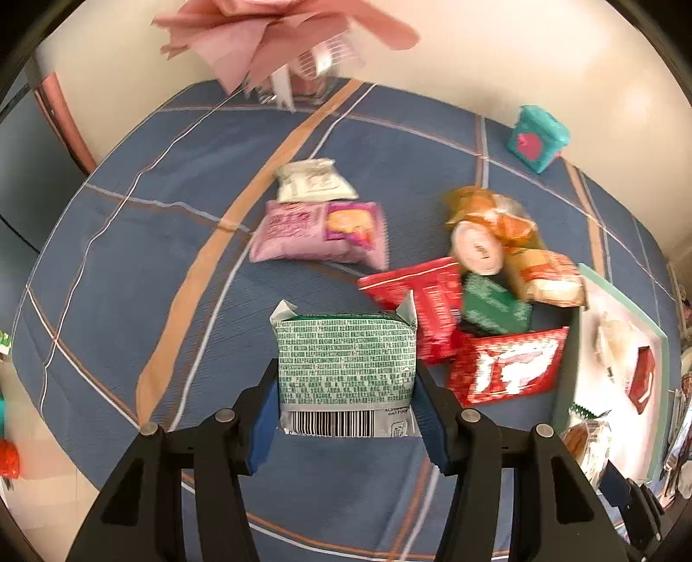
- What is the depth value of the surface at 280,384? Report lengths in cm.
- 9.9 cm.
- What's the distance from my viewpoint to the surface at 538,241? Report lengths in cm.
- 19.4 cm.
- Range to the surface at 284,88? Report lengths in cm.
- 24.5 cm.
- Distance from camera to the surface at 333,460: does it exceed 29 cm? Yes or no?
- No.
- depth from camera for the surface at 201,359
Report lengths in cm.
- 18.0 cm.
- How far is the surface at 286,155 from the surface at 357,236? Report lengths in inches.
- 6.3 in.
